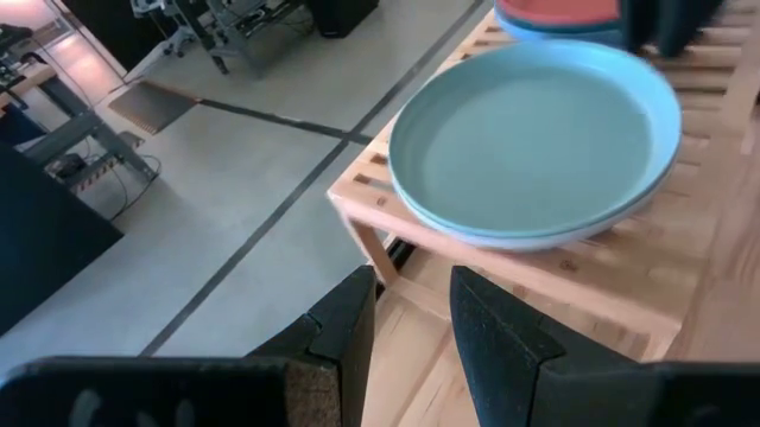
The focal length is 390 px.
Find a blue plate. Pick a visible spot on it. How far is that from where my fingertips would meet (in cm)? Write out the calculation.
Where the fingertips would meet: at (418, 284), depth ≈ 11.0 cm
Blue plate: at (537, 134), depth ≈ 27.7 cm
Forward = object depth − fingertip depth = 27.7 − 11.0 = 16.7 cm
Right of the fingertips ≈ 10.2 cm
Down from the fingertips ≈ -7.9 cm
Distance = √(forward² + right² + down²) = √(16.7² + 10.2² + (-7.9)²) = 21.1 cm
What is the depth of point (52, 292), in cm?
209.2
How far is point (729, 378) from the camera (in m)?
0.036
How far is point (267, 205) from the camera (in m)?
2.078
